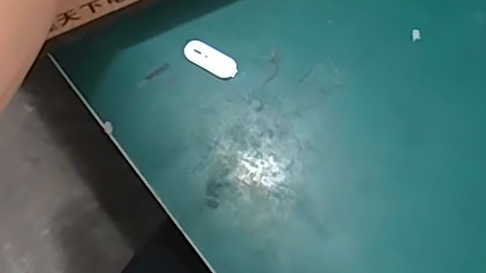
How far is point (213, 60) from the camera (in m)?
0.471
